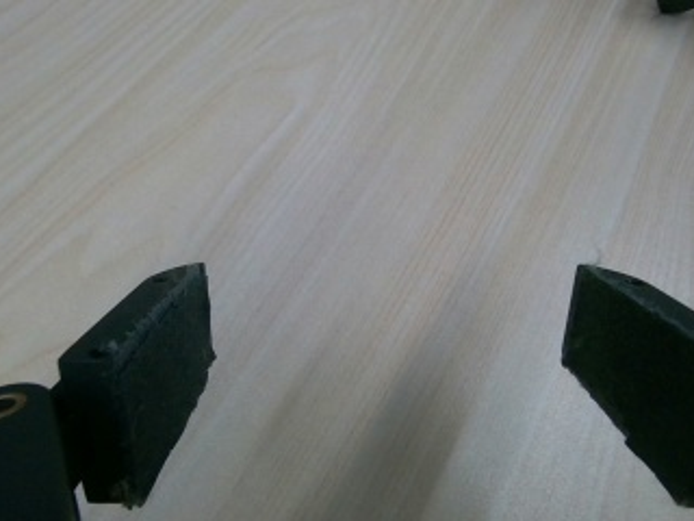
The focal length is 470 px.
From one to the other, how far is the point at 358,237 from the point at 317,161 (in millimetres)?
34

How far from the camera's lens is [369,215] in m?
0.162

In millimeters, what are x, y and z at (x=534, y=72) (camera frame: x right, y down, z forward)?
(77, -77, 192)

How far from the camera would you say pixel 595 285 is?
0.282 ft

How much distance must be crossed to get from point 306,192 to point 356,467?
0.090 m

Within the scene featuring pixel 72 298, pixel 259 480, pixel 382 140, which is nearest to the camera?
pixel 259 480

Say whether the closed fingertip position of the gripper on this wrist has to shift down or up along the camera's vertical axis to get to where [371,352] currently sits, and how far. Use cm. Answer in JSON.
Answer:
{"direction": "down", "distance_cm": 2.0}

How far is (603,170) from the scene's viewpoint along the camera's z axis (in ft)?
0.565

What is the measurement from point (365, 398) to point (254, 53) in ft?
0.475

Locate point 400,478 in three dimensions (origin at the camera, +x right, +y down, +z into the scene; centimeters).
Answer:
(1.5, 5.9, 12.8)

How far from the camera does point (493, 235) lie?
16.0 centimetres

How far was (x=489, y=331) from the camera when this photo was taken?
146 mm

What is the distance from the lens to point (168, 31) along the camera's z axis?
0.199 meters

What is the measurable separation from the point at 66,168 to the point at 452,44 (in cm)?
15.9

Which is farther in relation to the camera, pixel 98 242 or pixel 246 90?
pixel 246 90

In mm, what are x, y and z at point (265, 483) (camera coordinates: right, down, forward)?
(-22, 60, 127)

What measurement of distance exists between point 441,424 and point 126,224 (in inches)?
4.71

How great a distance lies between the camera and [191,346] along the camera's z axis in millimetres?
86

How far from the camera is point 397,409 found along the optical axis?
136mm

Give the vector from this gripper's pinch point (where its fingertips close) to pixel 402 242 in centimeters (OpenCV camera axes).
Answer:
(0.9, -1.4, 4.5)

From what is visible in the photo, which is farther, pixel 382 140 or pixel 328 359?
pixel 382 140

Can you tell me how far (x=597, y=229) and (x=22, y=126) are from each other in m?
0.213

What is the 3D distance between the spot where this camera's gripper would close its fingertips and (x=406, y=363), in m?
0.037

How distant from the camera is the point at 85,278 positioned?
150mm

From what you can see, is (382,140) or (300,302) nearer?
(300,302)

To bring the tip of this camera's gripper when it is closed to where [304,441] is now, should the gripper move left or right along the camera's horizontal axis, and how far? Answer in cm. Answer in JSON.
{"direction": "left", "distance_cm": 2.1}

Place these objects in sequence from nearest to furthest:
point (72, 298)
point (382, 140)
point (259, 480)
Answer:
point (259, 480)
point (72, 298)
point (382, 140)
